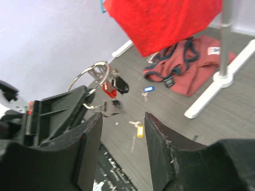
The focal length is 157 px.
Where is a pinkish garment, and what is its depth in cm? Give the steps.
Position in the image: (187, 73)
Edges: (164, 83), (210, 37)
Size in the image = sqrt((210 - 164)^2 + (83 - 37)^2) = 65 px
Physical size: about 25.2 cm
Distance = focal length * physical size / size in the image = 157 * 25.2 / 65 = 60.9 cm
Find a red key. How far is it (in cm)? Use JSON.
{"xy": [107, 90], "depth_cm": 23.9}
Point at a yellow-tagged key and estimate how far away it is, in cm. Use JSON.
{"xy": [139, 131], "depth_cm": 60.6}
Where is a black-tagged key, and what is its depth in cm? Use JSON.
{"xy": [121, 85], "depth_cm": 24.2}
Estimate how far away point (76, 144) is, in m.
0.074
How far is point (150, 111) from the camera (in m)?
0.633
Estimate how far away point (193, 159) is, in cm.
4.8
